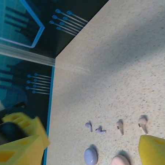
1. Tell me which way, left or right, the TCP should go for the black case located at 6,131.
left
